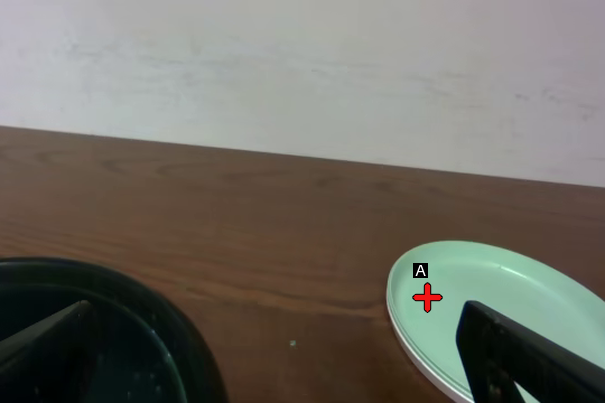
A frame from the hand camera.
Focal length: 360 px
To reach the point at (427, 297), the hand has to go right.
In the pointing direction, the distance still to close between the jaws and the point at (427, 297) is 19.6 cm.
